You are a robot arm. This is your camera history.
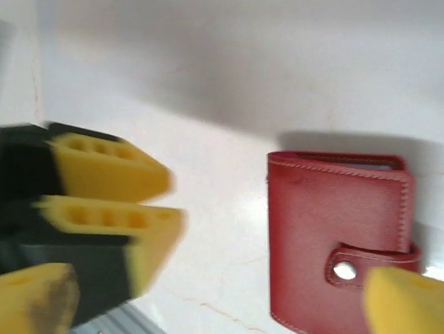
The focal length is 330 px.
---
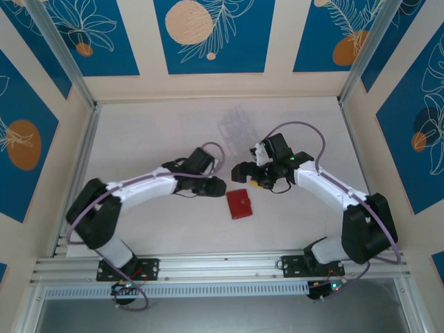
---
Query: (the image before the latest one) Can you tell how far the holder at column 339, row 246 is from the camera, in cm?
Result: It's 16.9 centimetres away.
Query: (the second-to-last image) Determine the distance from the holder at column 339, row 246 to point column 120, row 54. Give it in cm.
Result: Close to 23.8 centimetres.
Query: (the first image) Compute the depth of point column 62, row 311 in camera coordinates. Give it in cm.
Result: 9.1 centimetres or so.
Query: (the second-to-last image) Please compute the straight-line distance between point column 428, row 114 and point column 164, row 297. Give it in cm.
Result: About 27.0 centimetres.
